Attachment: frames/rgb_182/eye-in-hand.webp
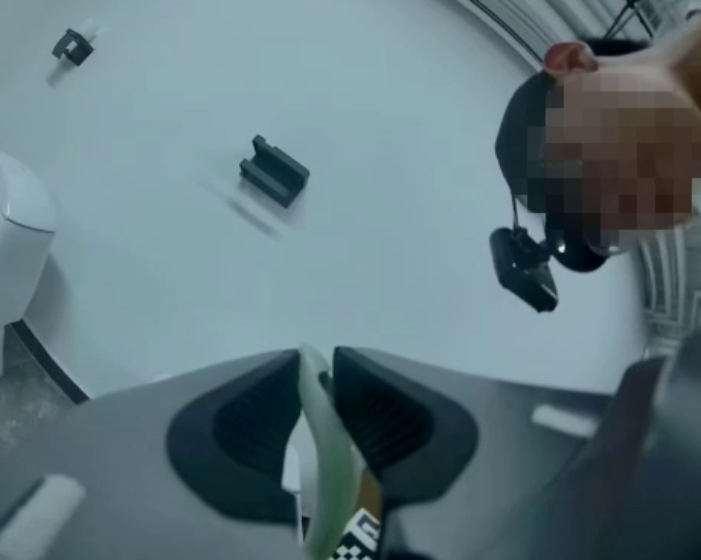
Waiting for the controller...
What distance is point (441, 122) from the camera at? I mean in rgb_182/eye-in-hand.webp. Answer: About 70.5 cm.
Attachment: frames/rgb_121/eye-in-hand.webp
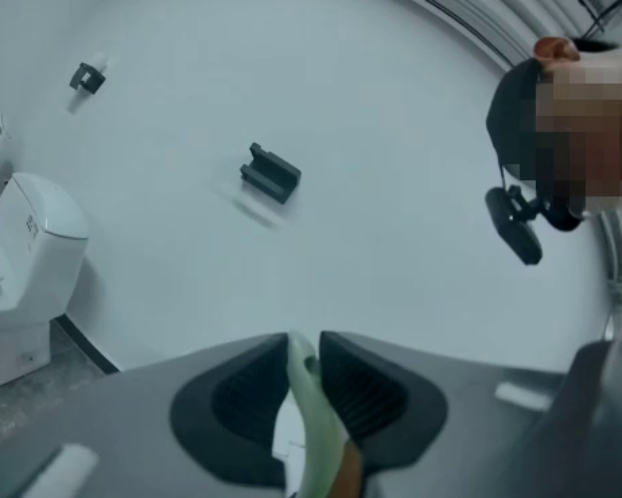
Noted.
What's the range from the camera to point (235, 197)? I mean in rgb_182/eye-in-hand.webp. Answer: I'd estimate 54.6 cm.
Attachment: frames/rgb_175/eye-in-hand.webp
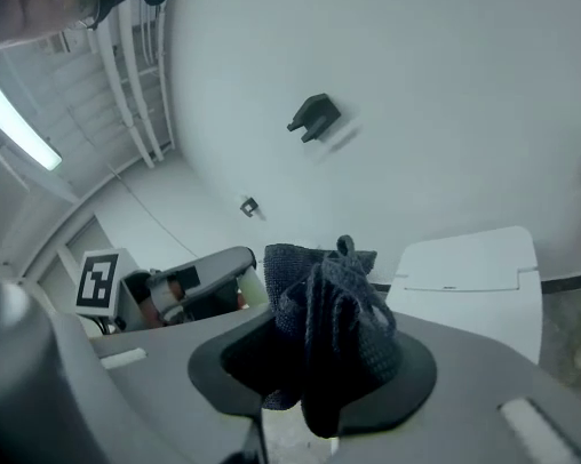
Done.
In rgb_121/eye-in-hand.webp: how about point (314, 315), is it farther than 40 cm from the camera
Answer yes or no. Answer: Yes
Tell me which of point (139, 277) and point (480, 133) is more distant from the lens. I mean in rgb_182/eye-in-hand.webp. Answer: Farther: point (480, 133)
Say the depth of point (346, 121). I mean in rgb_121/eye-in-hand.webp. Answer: About 65.2 cm from the camera.
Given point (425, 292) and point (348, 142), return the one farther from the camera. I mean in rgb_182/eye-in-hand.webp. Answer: That would be point (425, 292).
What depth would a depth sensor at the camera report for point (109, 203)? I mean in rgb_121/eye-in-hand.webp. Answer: 55.3 cm, roughly.
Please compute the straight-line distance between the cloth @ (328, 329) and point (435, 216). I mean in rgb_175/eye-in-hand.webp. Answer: About 65.7 cm, straight-line.
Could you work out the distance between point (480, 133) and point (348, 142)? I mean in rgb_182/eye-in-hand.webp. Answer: About 57.9 cm apart.
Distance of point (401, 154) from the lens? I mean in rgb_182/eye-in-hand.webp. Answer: 66.9 cm, roughly.
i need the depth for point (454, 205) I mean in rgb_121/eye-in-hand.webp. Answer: It's 71.0 cm away.
